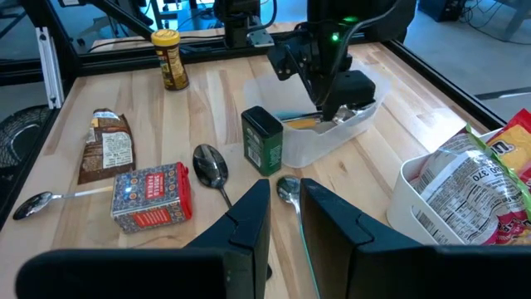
| tool-frame planar gripper move to the red printed box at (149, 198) (centimeters) | 14.1 left, then 10.5 down |
| the dark green tin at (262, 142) forward separation from the jaw tips along the gripper's pointing direction (centimeters) | 22.0 |
| the brown packet left-right offset from the fingertips (centimeters) | 25.1 left |
| remaining stroke from the jaw tips to the red printed box (centimeters) | 17.0 |
| the dark green tin sideways distance from gripper (centimeters) | 1.3 left |
